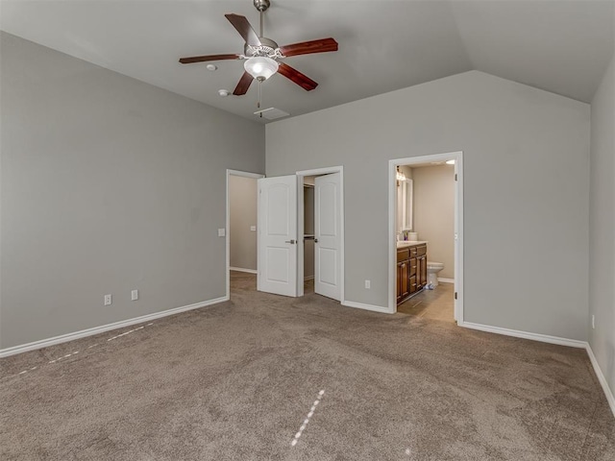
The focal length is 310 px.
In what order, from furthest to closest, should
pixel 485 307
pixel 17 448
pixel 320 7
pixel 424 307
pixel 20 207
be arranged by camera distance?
pixel 424 307
pixel 485 307
pixel 20 207
pixel 320 7
pixel 17 448

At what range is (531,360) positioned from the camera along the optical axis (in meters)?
2.79

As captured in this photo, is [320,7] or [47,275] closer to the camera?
[320,7]

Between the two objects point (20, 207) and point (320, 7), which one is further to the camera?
point (20, 207)

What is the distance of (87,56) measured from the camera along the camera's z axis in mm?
3328

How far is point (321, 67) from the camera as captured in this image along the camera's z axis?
3.50 metres

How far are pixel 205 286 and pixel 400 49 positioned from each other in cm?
394

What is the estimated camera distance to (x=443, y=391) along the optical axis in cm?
230

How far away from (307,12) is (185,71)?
1796 millimetres

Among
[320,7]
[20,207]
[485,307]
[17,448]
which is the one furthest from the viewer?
[485,307]

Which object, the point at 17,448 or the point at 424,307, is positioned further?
the point at 424,307

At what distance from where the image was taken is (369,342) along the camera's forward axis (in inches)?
128

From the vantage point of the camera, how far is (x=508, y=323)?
3.43 m

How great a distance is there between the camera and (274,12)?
99.3 inches

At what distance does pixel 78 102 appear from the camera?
3.39 meters

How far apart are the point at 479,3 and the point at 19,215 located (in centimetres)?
432

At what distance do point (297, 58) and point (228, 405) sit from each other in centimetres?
325

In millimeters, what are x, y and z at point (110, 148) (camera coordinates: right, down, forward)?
(-2309, -961, 3650)

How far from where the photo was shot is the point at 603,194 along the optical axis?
96.5 inches

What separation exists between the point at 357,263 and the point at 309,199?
114 inches

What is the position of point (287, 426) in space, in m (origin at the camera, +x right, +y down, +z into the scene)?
(-0.12, 1.20, 1.91)

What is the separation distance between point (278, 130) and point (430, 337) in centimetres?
404

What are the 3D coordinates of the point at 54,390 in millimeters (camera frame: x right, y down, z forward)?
(-1899, 1200, 2342)
